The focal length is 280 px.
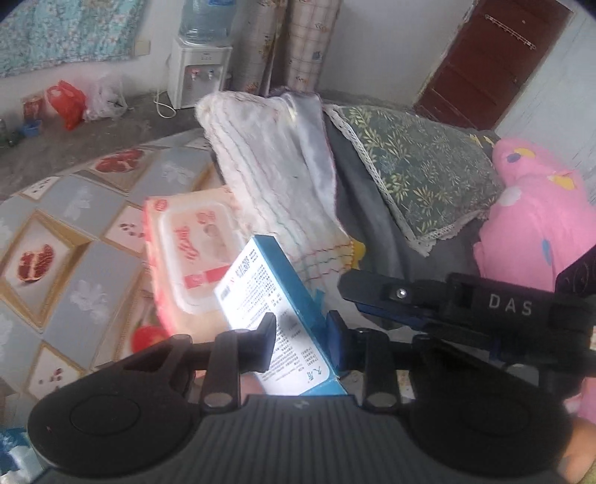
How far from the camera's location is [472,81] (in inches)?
72.28

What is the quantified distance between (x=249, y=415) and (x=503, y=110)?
2.724m

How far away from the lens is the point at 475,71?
176.6cm

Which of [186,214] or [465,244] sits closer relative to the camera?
[186,214]

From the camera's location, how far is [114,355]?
21.5cm

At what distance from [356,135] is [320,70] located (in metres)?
1.378

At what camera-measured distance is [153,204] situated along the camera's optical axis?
266mm

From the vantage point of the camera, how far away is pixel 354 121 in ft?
1.457

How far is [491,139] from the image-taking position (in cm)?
89.4

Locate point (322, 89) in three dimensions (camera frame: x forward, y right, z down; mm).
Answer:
(1786, 156, -1175)

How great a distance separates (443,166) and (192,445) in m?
0.556

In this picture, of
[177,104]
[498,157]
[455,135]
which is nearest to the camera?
[455,135]

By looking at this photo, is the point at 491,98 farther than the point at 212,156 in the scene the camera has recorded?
Yes

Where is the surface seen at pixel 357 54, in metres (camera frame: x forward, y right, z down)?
(1.638, 0.411, -1.426)

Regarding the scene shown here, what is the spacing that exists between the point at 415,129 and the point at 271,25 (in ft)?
4.070

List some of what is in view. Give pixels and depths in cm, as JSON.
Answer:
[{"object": "folded white towel", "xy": [275, 167], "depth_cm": 31.2}, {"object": "green leaf-print cushion", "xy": [418, 175], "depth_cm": 42.0}, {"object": "patterned mat", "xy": [75, 268], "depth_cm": 24.3}, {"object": "pink soft toy", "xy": [535, 220], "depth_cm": 36.5}, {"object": "blue box", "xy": [273, 298], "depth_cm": 15.3}]

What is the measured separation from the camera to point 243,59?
126.2cm

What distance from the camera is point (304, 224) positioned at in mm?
283
